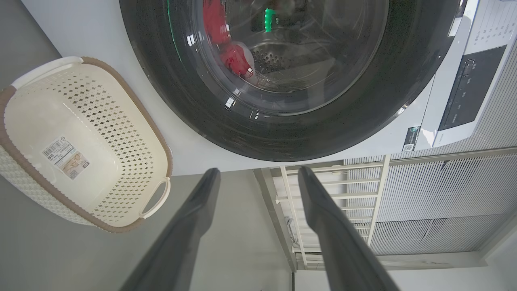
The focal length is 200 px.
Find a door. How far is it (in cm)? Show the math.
Position in the image: (363, 113)
Edges: (149, 81), (428, 81)
Size in pixels = 428 − 149 = 279 px
True size ≈ 47.8 cm
Depth = focal length × true size ÷ size in pixels = 200 × 47.8 ÷ 279 = 34.3 cm
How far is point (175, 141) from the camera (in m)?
0.512
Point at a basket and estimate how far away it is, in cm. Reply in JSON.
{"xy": [121, 133], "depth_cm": 48.2}
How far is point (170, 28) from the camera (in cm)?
31.4
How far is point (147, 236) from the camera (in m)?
0.589
